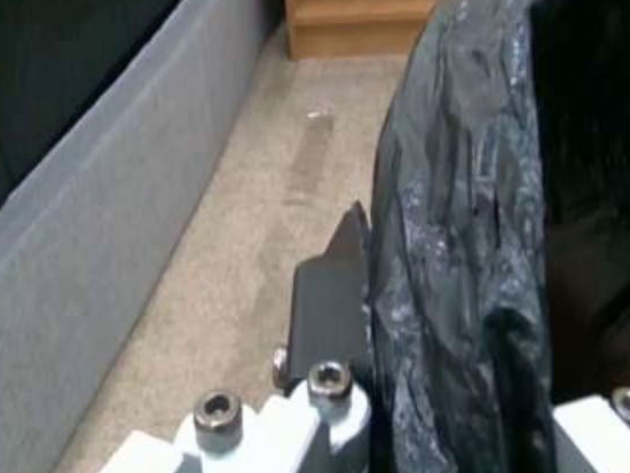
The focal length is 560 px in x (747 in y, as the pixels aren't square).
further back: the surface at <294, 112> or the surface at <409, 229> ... The surface at <294, 112>.
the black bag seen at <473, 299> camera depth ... 10 centimetres.
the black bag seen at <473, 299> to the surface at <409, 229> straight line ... 2 centimetres.
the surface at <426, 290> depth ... 10 centimetres.
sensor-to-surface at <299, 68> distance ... 112 centimetres.
